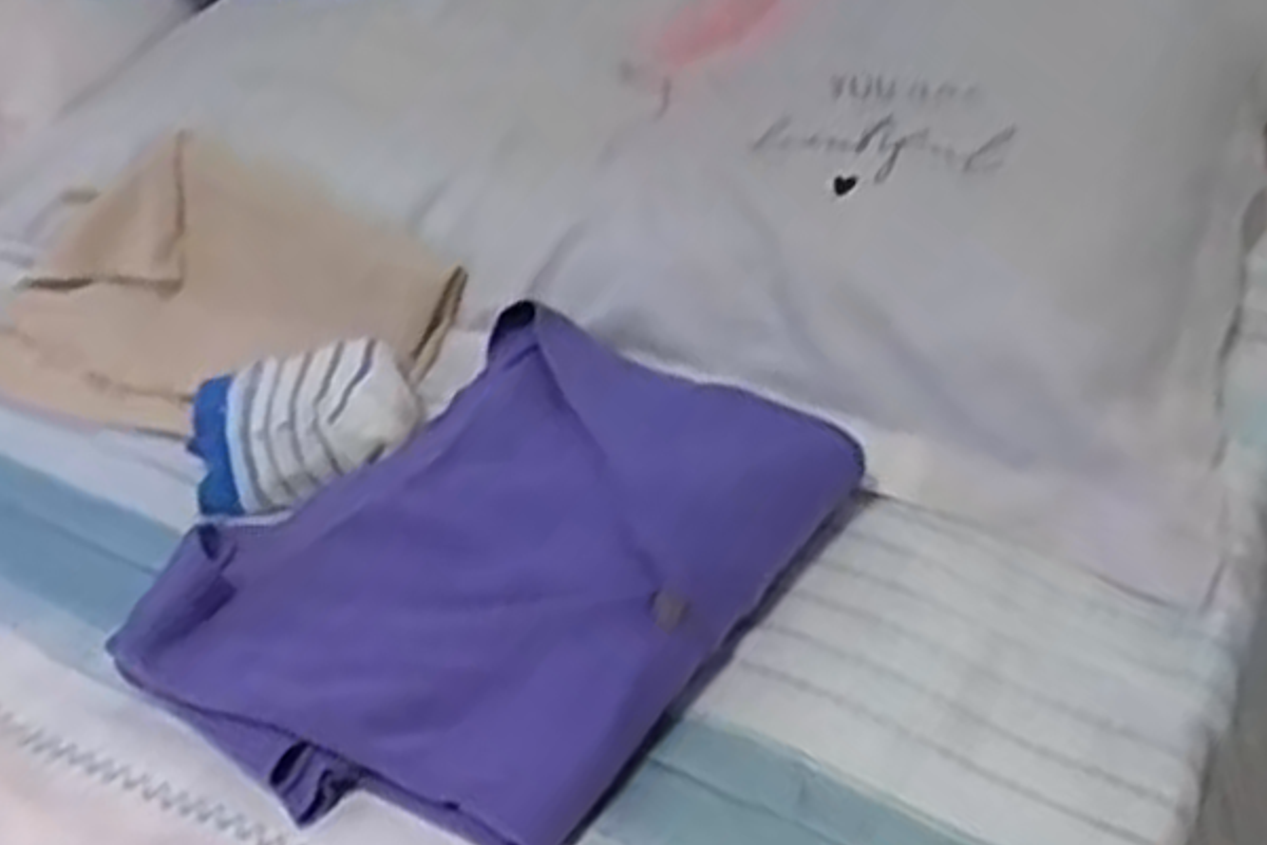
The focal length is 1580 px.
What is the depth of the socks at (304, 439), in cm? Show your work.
Edges: (197, 485), (418, 396)
Physical size ≈ 10.8 cm
Size in pixels = √((418 - 197)² + (485 - 396)²) = 238 px
Distance from the camera = focal length × physical size / size in pixels = 1580 × 10.8 / 238 = 71.7 cm
